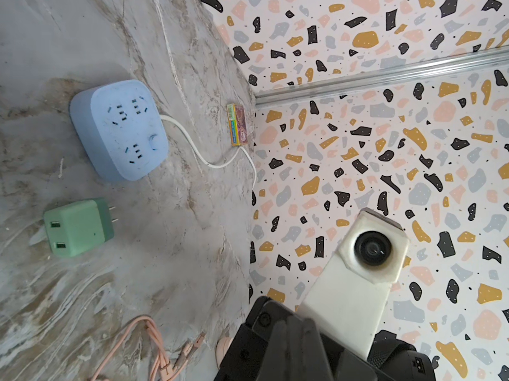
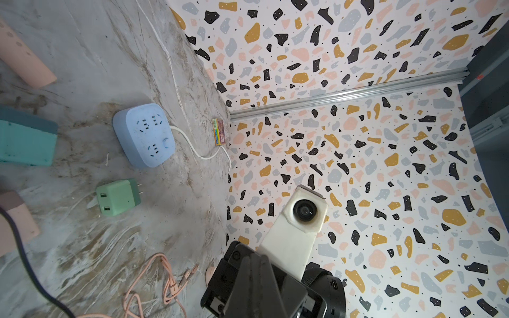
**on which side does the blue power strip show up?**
left

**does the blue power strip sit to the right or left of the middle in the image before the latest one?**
left

